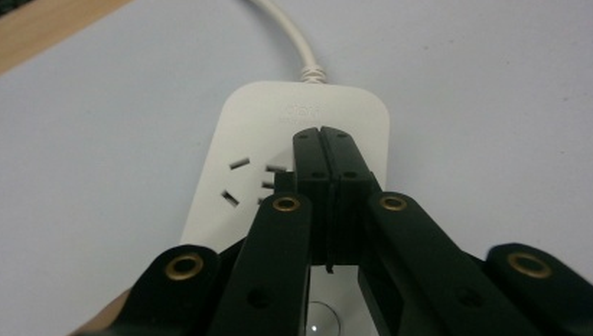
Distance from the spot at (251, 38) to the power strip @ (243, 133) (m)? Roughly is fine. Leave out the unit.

0.09

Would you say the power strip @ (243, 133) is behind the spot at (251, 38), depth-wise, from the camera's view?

Nope

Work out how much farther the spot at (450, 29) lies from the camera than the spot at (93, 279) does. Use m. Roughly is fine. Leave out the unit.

0.03

